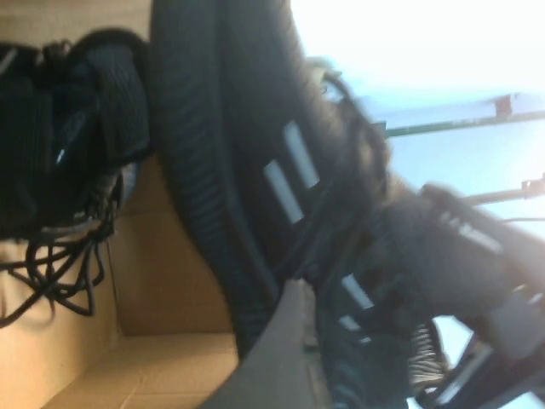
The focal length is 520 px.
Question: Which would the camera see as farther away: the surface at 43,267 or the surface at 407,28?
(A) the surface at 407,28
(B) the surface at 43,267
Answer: (A)

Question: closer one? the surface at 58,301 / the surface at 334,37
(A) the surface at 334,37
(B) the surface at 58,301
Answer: (B)

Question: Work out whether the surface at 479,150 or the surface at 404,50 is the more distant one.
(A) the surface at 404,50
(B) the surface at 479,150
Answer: (B)

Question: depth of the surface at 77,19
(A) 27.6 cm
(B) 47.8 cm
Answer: (A)

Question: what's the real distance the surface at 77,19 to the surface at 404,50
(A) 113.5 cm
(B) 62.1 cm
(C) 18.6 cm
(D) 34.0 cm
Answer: (A)

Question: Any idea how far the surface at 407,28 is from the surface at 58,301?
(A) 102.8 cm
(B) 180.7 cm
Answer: (A)

